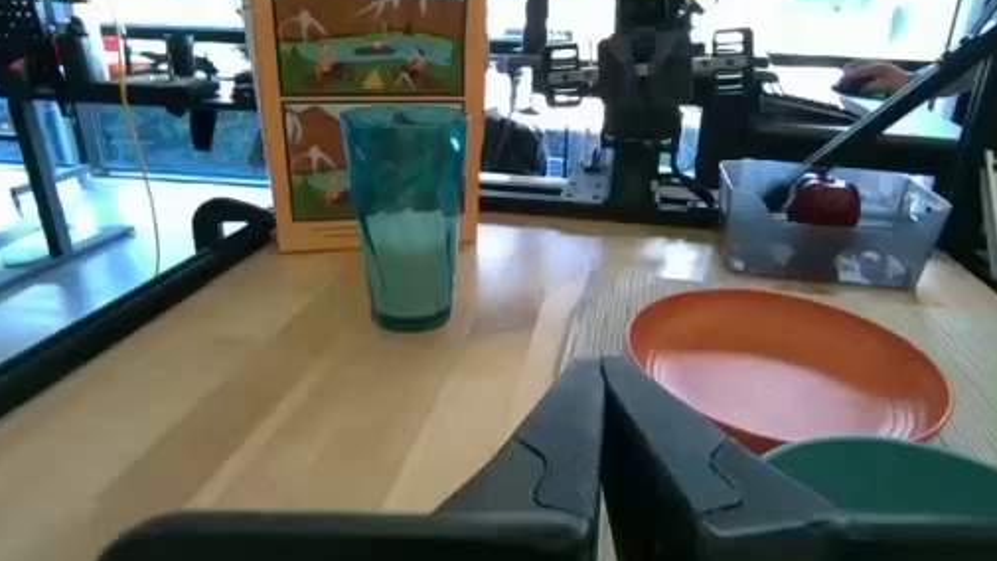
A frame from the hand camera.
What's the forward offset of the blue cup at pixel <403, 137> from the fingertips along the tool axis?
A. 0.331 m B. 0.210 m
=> A
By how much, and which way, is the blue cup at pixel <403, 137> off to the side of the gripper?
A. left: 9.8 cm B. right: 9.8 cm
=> A
